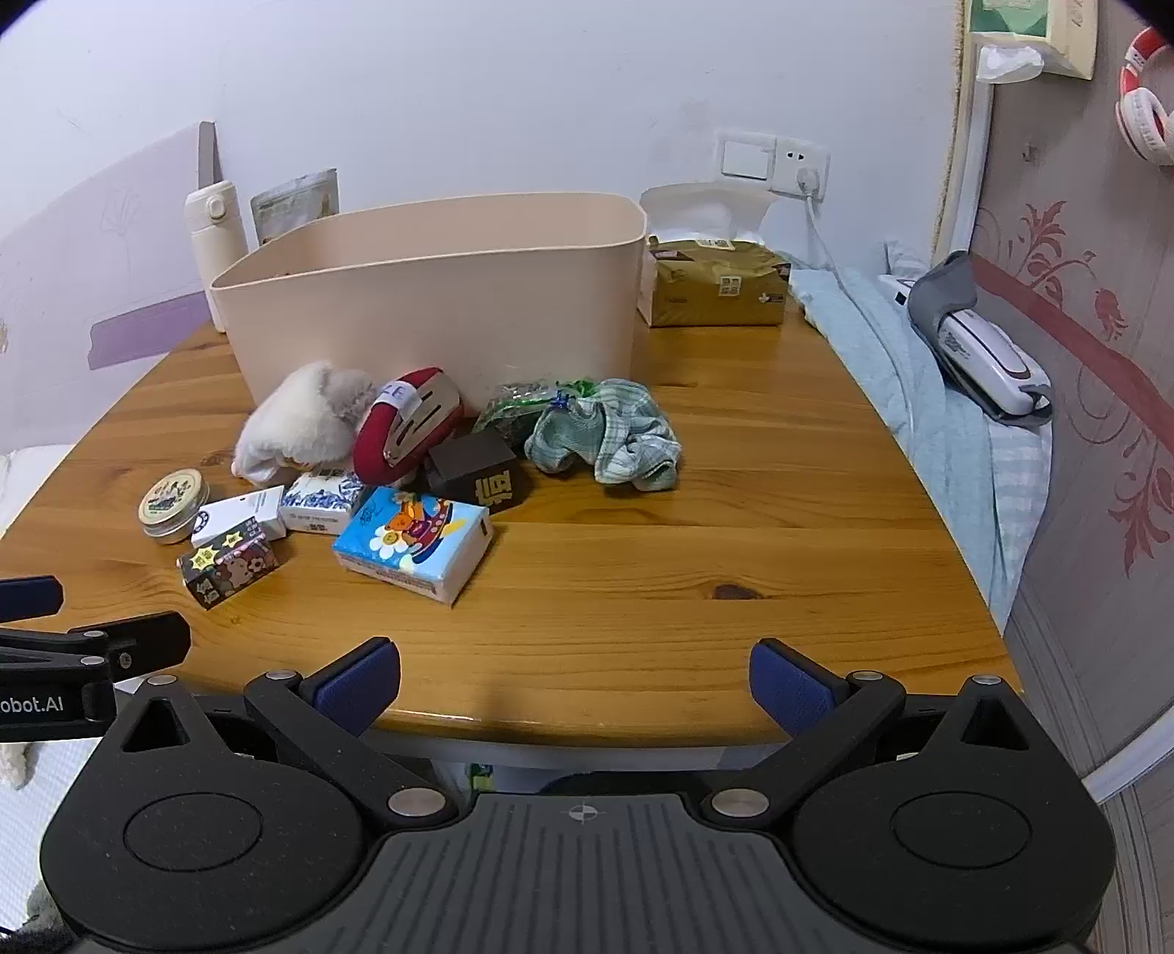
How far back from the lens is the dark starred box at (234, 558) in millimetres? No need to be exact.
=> 239 mm
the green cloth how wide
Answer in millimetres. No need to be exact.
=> 80 mm
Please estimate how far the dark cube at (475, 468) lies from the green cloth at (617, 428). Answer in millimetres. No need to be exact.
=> 76 mm
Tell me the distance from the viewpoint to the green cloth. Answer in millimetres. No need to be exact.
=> 284 mm
